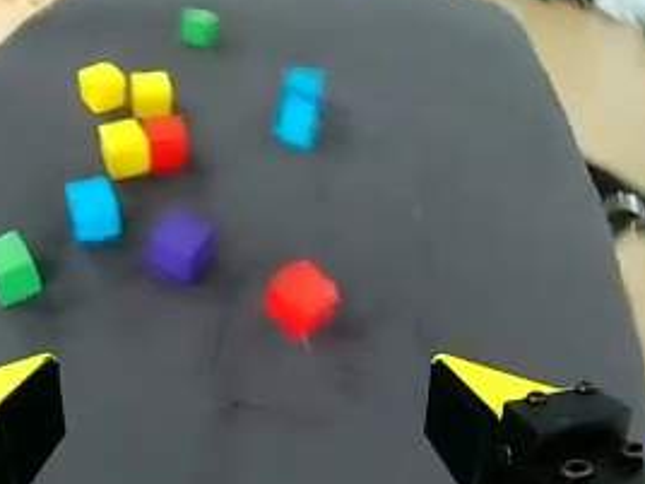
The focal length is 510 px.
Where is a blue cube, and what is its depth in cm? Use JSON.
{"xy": [90, 201], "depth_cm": 32.2}
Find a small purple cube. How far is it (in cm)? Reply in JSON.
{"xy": [181, 251], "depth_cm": 30.4}
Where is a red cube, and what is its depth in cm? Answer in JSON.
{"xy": [304, 297], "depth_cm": 29.2}
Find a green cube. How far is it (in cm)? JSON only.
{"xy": [10, 268], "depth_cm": 27.2}
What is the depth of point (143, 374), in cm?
26.9
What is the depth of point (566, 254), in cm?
37.5
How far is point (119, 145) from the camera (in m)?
0.368
